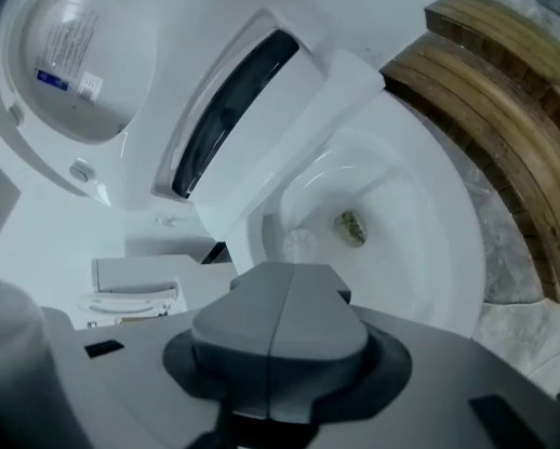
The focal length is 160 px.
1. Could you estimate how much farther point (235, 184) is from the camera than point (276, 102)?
approximately 8.8cm
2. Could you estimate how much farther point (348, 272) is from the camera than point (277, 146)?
approximately 13.8cm
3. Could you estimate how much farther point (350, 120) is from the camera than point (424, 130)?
approximately 5.6cm
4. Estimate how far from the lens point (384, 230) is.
approximately 31.4cm
